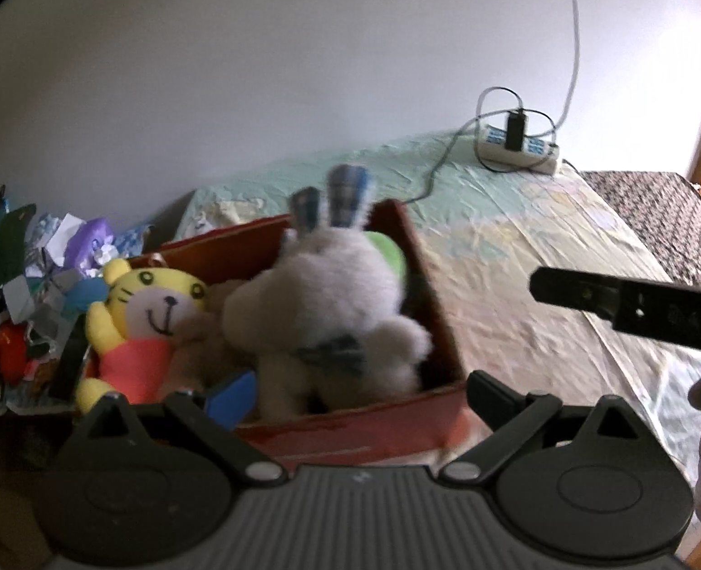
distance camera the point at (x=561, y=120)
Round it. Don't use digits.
sixty-two centimetres
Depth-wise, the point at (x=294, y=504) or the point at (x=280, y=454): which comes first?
the point at (x=294, y=504)
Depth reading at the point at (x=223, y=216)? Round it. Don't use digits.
fifty-four centimetres
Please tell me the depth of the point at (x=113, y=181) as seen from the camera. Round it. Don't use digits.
fifty-eight centimetres
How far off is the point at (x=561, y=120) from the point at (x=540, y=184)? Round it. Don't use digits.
thirty-one centimetres
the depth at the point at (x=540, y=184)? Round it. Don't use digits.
fifty centimetres
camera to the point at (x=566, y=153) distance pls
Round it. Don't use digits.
sixty-nine centimetres
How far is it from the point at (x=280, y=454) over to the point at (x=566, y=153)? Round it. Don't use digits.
ninety centimetres
